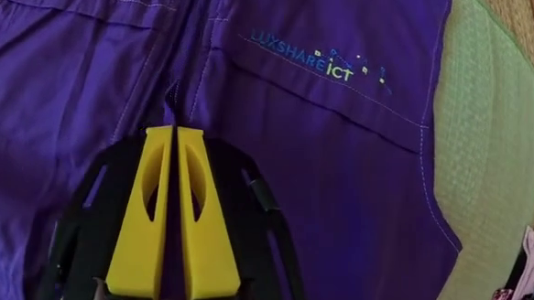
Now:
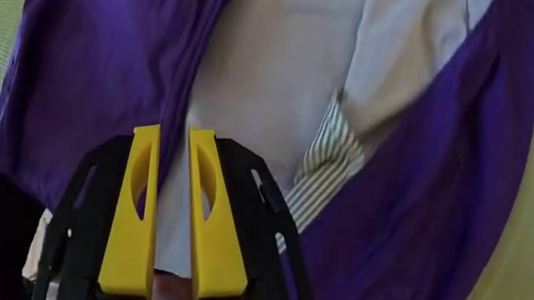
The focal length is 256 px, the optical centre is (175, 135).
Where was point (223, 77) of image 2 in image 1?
out of view
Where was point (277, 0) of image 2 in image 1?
hidden
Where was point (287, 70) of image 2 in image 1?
out of view
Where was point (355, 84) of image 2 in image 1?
out of view
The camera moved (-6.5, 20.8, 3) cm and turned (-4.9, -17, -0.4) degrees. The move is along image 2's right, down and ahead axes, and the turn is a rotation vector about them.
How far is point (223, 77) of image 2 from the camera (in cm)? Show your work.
Same point in image 1: out of view, so can't triangulate
Estimated depth: about 20.4 cm
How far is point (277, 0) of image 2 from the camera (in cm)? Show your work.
Same point in image 1: hidden, so can't triangulate
Estimated depth: about 18.5 cm
